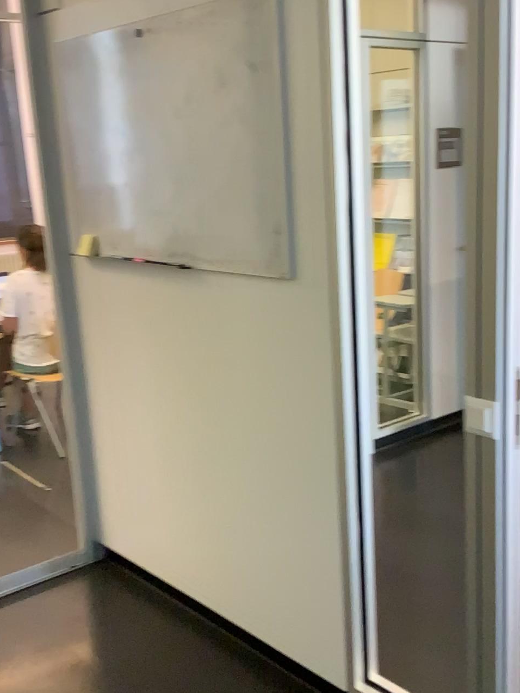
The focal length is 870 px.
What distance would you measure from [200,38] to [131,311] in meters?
1.00

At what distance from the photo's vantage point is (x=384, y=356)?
15.7ft

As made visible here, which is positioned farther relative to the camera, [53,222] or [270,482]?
[53,222]

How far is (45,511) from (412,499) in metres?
1.71

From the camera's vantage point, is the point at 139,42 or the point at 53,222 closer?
the point at 139,42

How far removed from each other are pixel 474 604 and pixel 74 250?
2.00 m

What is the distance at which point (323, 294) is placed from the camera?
7.50 ft

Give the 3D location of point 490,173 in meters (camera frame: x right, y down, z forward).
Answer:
(0.48, -0.36, 1.77)

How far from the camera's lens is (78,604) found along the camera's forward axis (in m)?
3.27

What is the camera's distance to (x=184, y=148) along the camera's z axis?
2.63 m

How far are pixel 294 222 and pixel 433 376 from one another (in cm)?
283

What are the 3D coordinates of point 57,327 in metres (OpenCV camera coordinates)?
(-0.79, -0.07, 3.44)

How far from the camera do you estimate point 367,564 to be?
2.48 metres

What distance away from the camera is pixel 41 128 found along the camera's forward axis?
10.7 feet

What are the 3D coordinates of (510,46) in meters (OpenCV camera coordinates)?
(0.51, -0.62, 1.76)

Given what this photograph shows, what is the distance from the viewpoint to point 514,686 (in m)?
2.15

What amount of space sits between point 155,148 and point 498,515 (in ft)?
5.07

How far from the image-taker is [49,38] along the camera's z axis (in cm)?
312

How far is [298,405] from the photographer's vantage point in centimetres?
244

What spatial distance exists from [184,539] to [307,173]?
148cm
